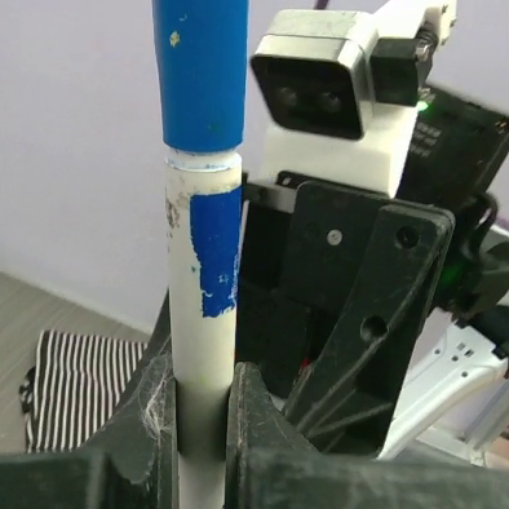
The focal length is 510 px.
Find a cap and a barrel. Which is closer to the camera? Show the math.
Cap: pixel (202, 75), depth: about 7.8 cm
Barrel: pixel (206, 321), depth: about 10.6 cm
Compare the depths: 7.8 < 10.6
Closer: cap
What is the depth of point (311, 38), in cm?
17.3
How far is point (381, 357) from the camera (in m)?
0.191
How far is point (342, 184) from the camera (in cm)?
20.1
